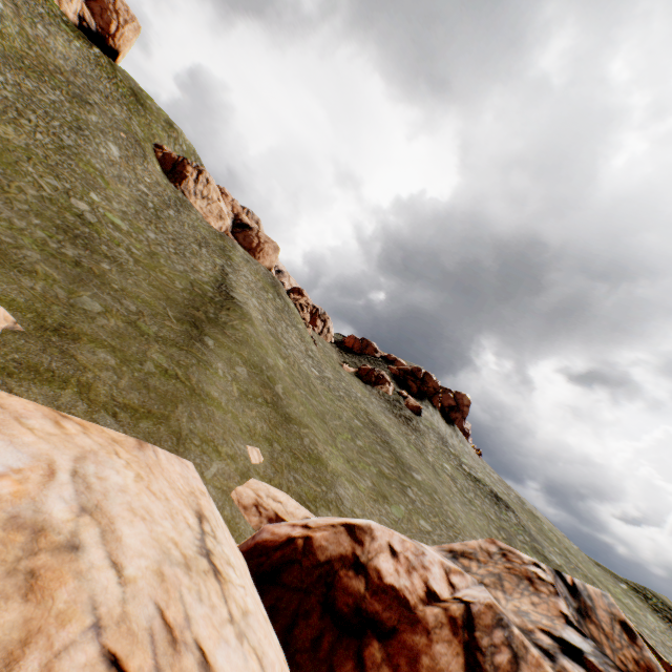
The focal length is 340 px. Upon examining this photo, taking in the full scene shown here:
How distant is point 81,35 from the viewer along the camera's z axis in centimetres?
5253

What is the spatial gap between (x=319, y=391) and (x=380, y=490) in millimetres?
12089

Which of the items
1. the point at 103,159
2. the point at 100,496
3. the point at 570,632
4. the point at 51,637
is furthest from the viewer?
the point at 103,159

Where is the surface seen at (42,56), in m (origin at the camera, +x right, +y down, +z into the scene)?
(-33.05, -31.52, 37.84)

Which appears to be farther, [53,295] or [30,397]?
[53,295]

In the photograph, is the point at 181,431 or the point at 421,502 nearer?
the point at 181,431

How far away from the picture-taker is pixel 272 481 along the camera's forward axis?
598 inches

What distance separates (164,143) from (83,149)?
116 feet

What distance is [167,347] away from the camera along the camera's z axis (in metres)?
17.3

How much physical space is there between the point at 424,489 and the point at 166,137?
7128 cm

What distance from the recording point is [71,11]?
53281 mm

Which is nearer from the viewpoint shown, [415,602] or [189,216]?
[415,602]

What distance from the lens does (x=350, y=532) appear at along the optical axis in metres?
8.05

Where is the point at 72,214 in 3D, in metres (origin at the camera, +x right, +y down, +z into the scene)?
(-17.49, -8.06, 22.34)

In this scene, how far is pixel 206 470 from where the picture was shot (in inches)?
485

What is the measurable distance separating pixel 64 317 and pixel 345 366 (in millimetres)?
41474

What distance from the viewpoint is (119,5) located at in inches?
2335

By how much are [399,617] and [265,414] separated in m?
13.6

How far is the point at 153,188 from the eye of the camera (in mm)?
41000

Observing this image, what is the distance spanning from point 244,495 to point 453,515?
20829mm

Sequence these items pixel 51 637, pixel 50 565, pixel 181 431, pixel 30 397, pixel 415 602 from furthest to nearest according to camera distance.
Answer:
pixel 181 431
pixel 30 397
pixel 415 602
pixel 50 565
pixel 51 637

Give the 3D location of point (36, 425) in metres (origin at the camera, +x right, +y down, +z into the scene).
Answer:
(-3.18, 0.95, 3.56)

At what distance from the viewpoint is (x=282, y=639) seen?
21.1 feet
